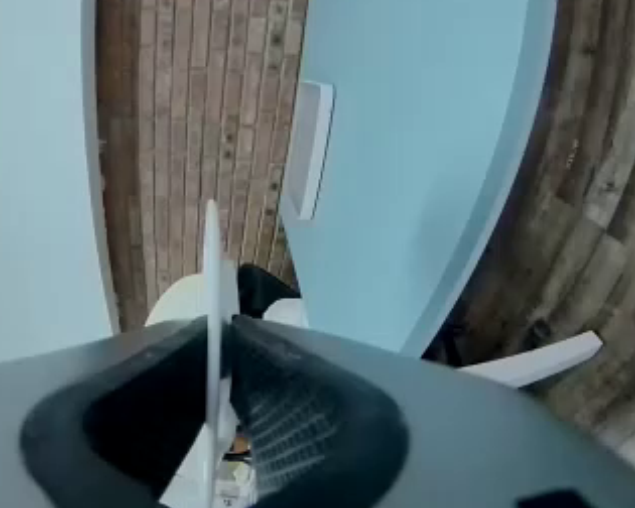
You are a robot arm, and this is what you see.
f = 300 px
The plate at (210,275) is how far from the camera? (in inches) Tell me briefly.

4.2 in, roughly.

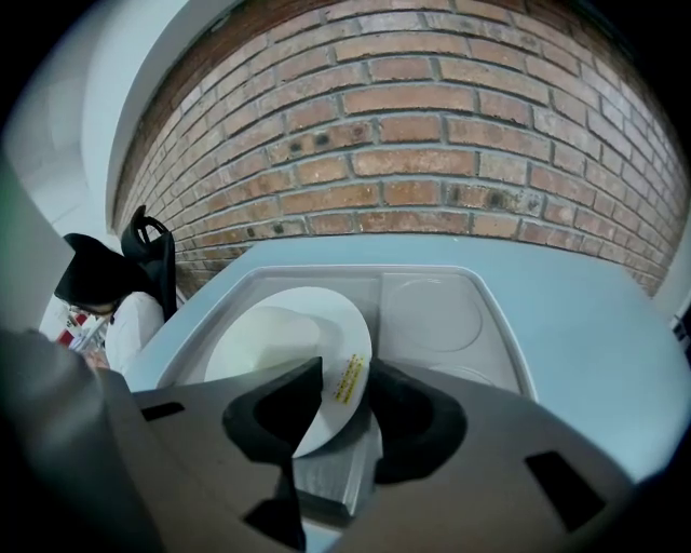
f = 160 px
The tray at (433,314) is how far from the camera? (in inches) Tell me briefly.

5.5 in, roughly.

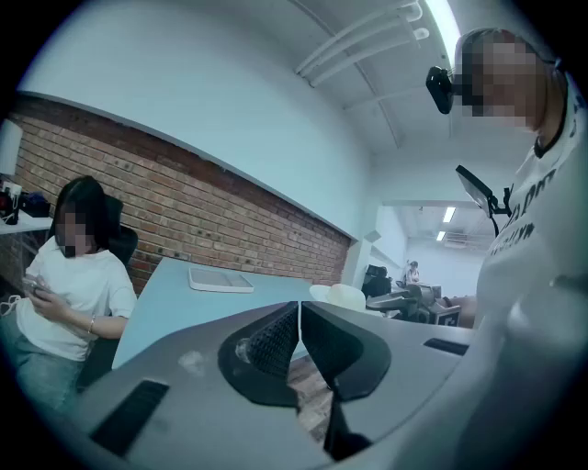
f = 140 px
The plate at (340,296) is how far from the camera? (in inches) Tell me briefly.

9.8 in, roughly.

